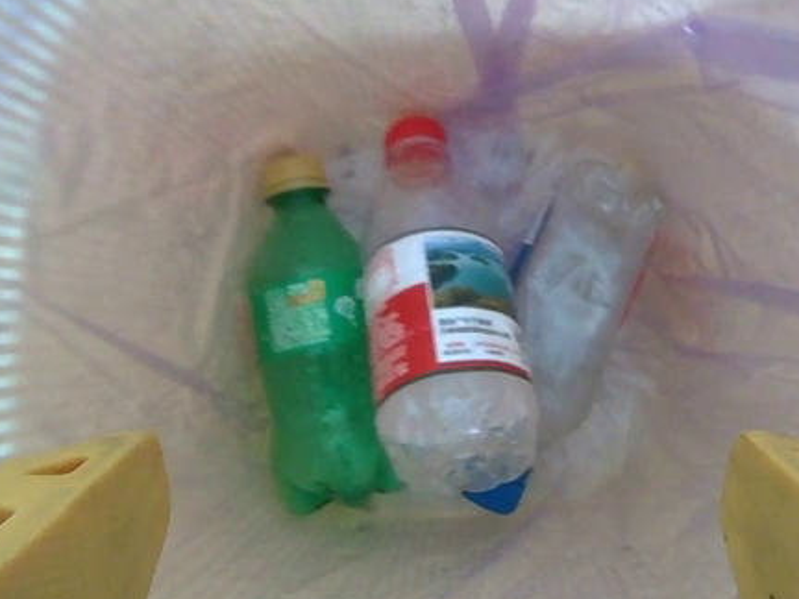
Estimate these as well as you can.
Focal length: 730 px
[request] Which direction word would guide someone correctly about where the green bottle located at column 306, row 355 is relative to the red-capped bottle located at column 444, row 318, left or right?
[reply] Left
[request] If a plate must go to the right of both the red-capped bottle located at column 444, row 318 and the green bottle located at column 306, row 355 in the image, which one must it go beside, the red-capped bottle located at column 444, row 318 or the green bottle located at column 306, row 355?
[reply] The red-capped bottle
